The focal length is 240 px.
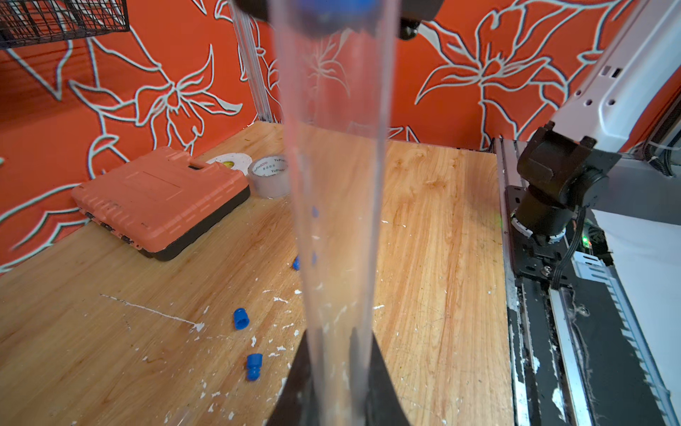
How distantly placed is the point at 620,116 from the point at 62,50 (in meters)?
0.804

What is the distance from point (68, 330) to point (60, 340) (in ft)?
0.040

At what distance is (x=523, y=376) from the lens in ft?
0.795

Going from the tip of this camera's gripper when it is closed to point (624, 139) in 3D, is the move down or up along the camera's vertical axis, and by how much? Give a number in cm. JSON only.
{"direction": "up", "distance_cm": 11.8}

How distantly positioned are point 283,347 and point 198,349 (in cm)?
9.9

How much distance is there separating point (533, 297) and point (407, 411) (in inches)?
8.29

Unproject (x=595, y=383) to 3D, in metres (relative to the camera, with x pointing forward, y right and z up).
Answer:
(0.233, 0.245, -0.163)

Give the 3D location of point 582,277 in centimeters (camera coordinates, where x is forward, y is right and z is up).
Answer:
(31.9, 31.8, -8.9)

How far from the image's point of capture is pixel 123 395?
247mm

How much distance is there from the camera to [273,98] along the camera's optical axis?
0.821 metres

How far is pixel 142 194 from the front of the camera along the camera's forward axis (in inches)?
16.29

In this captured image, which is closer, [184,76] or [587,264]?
[587,264]

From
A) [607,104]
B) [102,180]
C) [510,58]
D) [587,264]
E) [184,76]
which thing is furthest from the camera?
[184,76]

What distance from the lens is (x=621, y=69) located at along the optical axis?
9.54 inches

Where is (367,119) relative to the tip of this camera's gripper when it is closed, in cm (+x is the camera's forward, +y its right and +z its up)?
(0.2, 0.9, 8.3)

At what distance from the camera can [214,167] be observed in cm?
47.2

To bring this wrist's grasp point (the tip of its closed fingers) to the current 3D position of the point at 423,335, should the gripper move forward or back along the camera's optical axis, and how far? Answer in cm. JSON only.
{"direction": "forward", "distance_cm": 17.9}

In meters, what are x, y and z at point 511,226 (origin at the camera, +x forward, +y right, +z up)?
(0.381, 0.266, -0.030)

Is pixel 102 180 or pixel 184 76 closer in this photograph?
pixel 102 180

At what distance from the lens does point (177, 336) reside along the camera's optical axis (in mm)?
290

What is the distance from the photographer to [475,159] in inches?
21.64

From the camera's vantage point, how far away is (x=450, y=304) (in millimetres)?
300

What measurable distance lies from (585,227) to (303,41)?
50.8 cm

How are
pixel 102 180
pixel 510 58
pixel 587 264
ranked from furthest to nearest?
pixel 510 58 → pixel 102 180 → pixel 587 264

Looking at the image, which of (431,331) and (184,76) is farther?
(184,76)

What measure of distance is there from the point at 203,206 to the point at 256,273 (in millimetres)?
150

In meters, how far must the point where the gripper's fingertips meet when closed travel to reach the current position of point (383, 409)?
0.043
